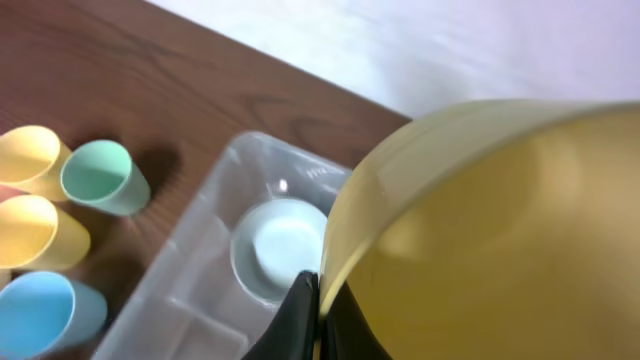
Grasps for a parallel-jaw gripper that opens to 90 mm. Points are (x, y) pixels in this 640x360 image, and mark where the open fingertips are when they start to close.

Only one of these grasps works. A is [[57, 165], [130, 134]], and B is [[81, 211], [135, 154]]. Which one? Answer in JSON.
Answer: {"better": "B", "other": "slips"}

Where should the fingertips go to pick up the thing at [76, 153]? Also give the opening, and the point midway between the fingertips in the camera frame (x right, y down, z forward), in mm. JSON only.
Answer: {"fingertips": [[78, 210], [136, 154]], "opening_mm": 86, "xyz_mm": [-242, 3, 373]}

